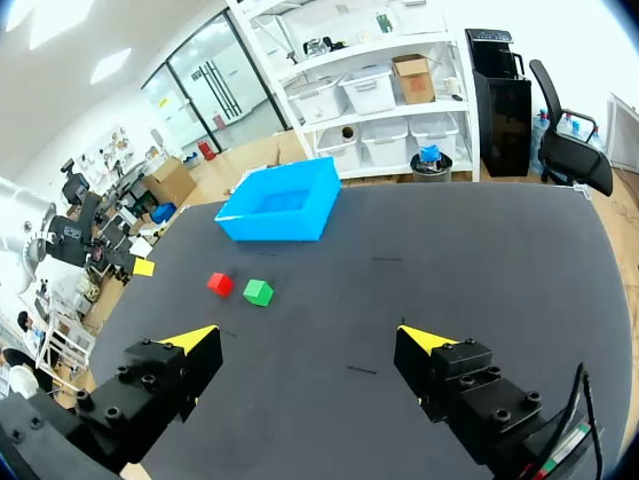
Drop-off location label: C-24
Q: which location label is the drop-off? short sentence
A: The drop-off location is C-24.
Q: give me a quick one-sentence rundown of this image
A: Two black gripper fingers with yellow tips reach over a dark table holding a red cube, a green cube and an open blue box, with shelves and a robot arm in the background.
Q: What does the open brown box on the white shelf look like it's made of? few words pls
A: Brown cardboard
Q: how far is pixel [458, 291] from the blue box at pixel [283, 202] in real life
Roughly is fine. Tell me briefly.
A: It comes to 16 in.
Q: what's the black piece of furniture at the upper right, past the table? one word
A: Chair
